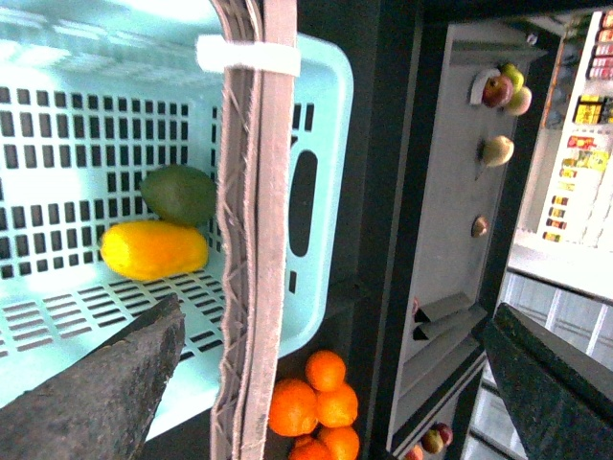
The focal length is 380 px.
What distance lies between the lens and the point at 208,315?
0.396 m

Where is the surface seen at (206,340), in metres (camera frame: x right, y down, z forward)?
(-0.094, 0.100, 0.361)

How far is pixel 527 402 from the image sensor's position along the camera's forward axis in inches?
3.36

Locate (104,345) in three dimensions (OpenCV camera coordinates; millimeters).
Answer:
(-42, 23, 80)

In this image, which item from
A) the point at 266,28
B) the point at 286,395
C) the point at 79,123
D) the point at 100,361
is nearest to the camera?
the point at 100,361

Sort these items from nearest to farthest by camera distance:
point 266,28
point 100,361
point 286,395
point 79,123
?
point 100,361 < point 266,28 < point 79,123 < point 286,395

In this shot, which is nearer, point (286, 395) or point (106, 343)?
point (106, 343)

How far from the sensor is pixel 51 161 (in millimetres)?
359

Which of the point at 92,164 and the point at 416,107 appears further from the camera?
the point at 416,107

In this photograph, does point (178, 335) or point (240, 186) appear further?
point (240, 186)

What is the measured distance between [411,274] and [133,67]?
685mm

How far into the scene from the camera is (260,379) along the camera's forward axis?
0.185m

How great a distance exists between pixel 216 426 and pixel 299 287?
231mm

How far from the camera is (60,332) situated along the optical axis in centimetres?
33.9

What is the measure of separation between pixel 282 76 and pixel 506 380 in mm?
126

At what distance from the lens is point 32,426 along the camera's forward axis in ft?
0.202

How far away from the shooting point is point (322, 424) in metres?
0.840

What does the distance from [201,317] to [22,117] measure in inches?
9.58

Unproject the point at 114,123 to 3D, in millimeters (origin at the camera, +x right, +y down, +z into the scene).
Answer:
(-196, -114, 387)

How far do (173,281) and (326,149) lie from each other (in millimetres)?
236

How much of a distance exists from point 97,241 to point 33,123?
0.418 feet

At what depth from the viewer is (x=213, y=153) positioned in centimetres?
45.7

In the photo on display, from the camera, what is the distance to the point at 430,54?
0.689 m
